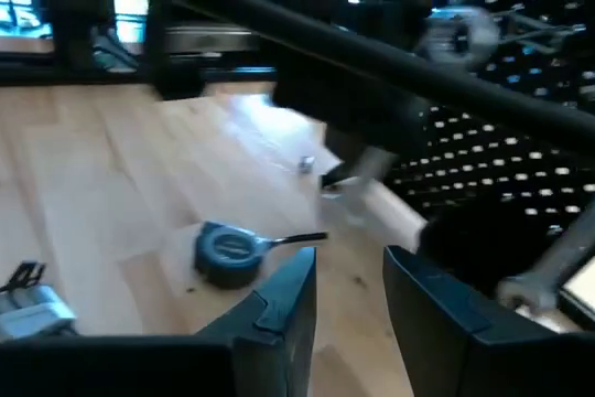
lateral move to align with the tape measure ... 9 centimeters left
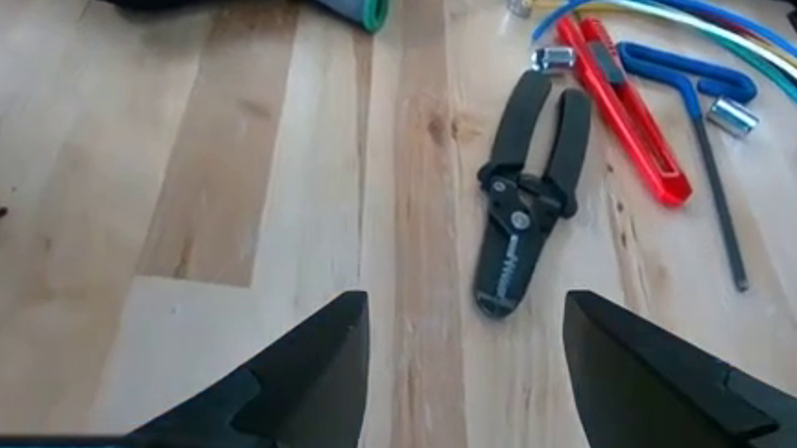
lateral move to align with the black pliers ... 4 centimeters right
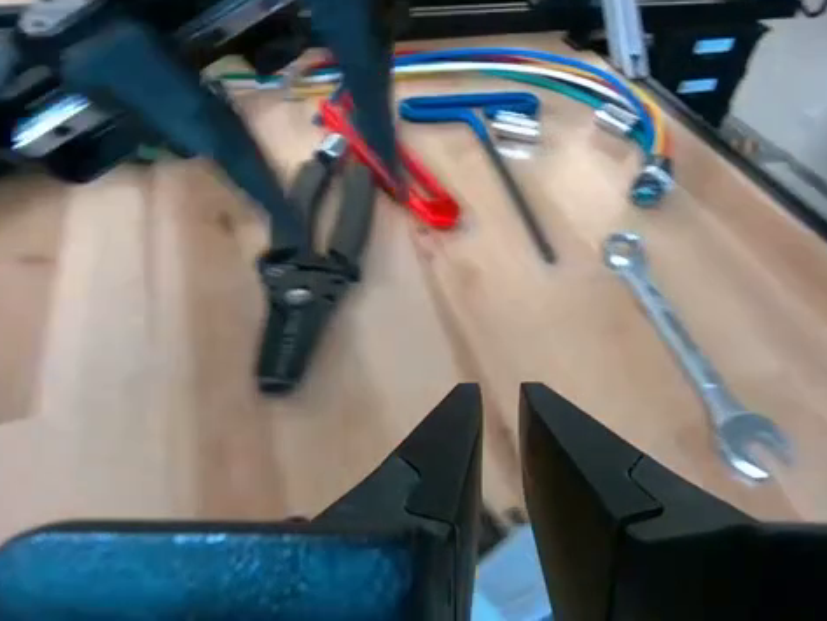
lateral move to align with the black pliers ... 8 centimeters left
